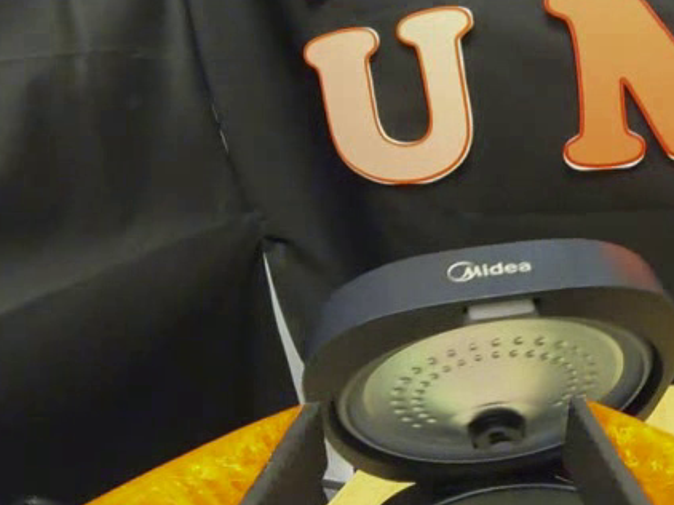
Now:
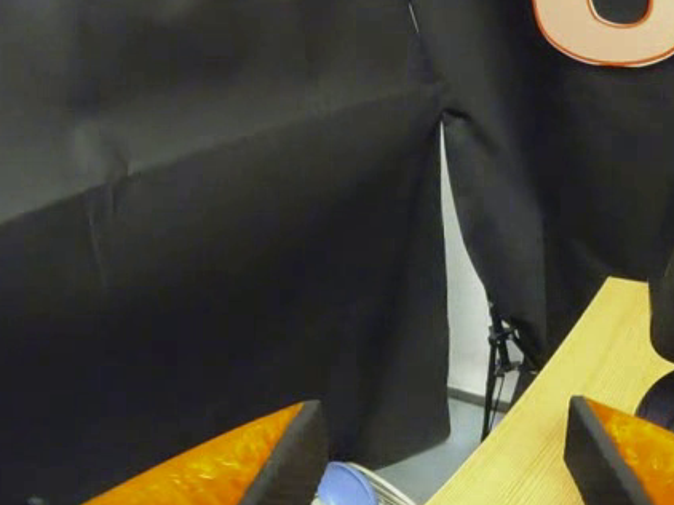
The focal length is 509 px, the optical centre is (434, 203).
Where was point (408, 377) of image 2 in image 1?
hidden
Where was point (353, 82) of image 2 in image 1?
[166, 217]
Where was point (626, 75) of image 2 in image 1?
[419, 192]
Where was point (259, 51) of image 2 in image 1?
[70, 201]
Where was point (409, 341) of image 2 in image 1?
hidden
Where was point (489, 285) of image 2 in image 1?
hidden
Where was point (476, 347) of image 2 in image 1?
hidden
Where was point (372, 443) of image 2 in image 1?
out of view
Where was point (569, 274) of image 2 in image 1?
hidden
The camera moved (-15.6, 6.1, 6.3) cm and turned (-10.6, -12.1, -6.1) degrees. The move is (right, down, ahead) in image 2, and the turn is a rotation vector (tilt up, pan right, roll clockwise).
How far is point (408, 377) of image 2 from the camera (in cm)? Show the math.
Match in image 1: hidden, so can't triangulate
Depth ≈ 121.3 cm
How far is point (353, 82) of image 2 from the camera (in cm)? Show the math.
Match in image 1: (166, 217)
Lens distortion: too large to triangulate
Depth ≈ 84.3 cm
